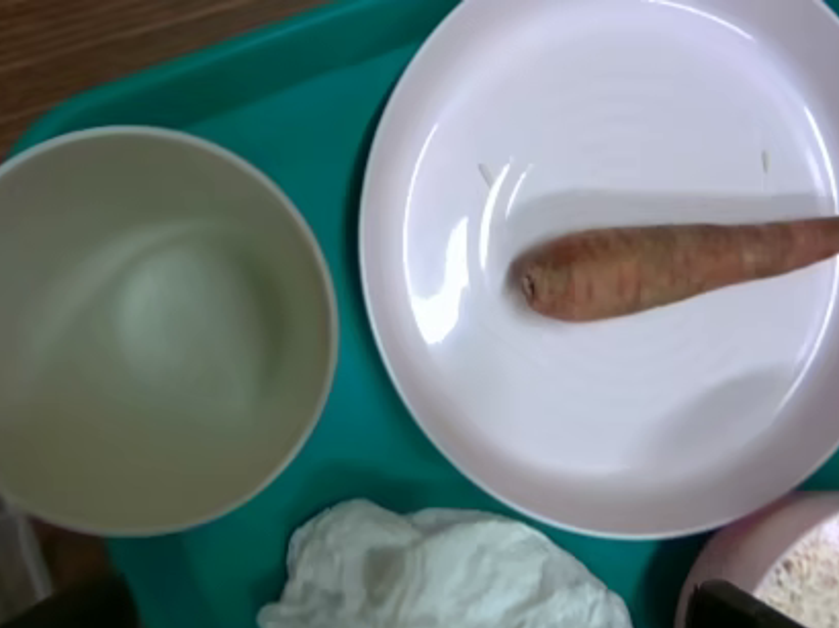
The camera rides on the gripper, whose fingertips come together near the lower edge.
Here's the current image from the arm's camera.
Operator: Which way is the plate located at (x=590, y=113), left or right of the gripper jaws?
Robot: That's right.
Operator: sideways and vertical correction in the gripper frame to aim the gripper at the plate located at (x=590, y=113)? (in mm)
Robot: The gripper should go 58mm to the right and 52mm up.
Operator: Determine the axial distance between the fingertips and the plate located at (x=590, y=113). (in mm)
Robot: Roughly 161mm ahead of the tips.
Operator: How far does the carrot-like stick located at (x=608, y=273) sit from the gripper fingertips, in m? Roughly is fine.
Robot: My estimate: 0.13m.
